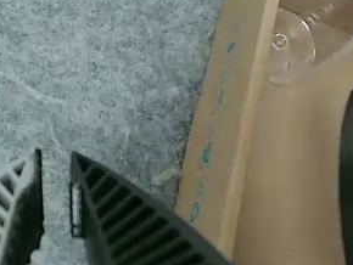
Which one is closer up, the cardboard box at (239, 89) or the spot at (48, 46)?
It's the cardboard box at (239, 89).
What's the as-the-crow-flies distance from the spot at (287, 22) to the cardboard box at (239, 89)? In millimetres, please.
Close to 84 mm.
Need the camera-distance difference: the spot at (198, 107) minus the spot at (24, 197). In millimetres, please.
About 132 mm further away.
Distance from camera to the spot at (266, 184): does it exceed 200 mm?
Yep.
Say how far the spot at (198, 107) is from the spot at (351, 85). In millimetres, please.
81 mm or so.
What's the camera's distance to the spot at (351, 85)? In millimetres, please.
It's 279 mm away.
